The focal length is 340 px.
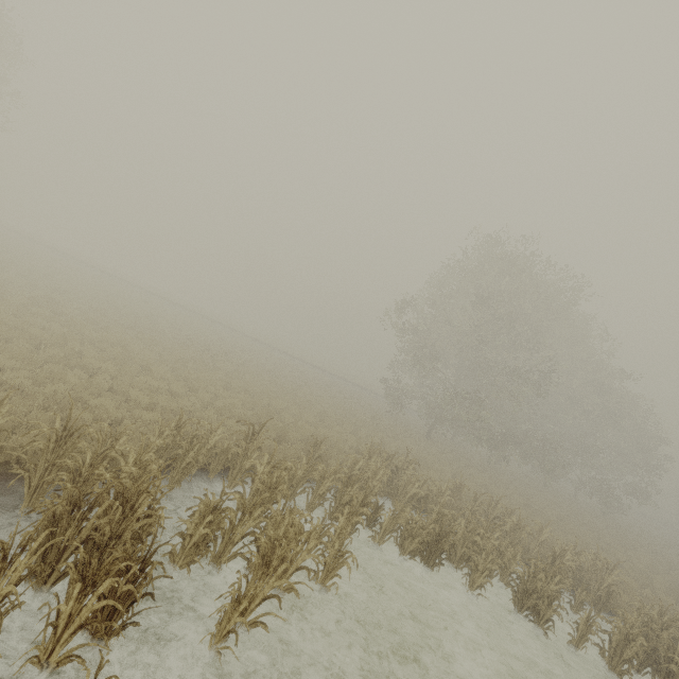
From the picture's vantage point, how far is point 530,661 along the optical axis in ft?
28.0

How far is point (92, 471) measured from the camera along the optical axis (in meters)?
4.95

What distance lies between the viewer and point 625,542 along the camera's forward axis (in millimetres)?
23531

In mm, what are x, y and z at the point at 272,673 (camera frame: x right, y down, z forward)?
(-1072, 5309, 5402)

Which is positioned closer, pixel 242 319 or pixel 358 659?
pixel 358 659

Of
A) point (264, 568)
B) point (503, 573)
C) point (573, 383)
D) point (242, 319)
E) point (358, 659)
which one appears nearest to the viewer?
point (264, 568)

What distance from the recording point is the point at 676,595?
15.7 meters

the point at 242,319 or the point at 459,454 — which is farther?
the point at 242,319

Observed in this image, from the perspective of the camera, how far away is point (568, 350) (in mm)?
27922

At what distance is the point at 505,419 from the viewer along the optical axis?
28.8m

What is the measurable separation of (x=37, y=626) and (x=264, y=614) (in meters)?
2.99

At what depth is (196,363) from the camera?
17969 millimetres

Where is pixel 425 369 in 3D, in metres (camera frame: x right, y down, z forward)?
(7.04, 2.46, 27.66)

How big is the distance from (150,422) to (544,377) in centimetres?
2264

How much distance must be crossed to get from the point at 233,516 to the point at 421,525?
6.35 metres

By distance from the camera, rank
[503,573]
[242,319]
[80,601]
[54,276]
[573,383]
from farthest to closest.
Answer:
[242,319]
[573,383]
[54,276]
[503,573]
[80,601]

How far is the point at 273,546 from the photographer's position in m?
6.46

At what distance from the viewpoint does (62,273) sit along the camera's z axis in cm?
2742

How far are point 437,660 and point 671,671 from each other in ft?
22.4

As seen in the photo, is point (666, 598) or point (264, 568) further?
point (666, 598)

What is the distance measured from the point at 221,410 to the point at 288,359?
2704 centimetres

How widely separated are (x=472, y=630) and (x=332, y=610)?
425 cm
